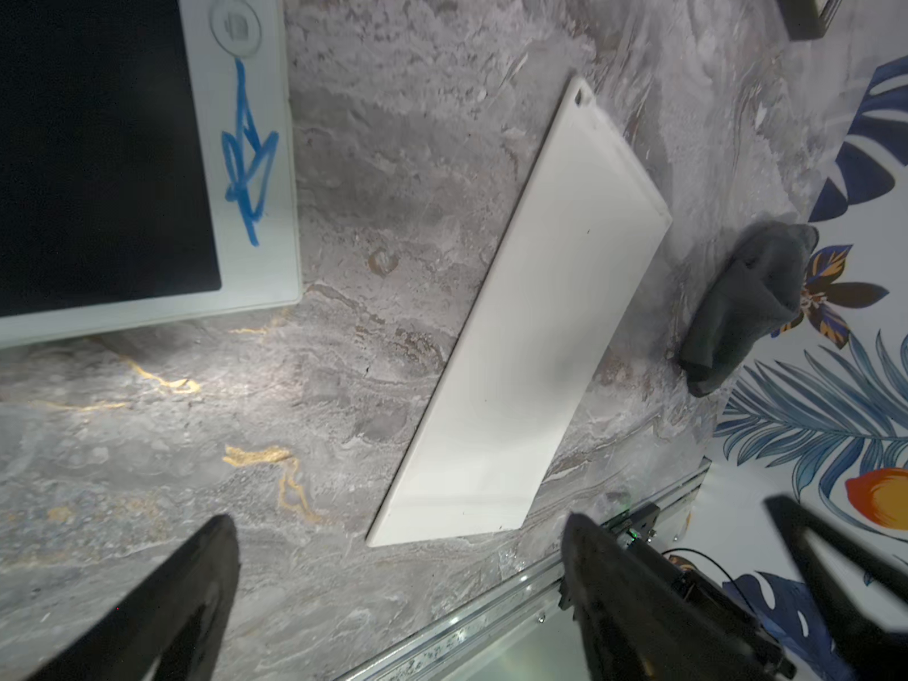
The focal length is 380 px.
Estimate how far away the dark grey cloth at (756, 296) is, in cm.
41.2
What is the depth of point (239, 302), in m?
0.129
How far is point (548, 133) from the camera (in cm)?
18.8
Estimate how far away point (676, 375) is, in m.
0.404
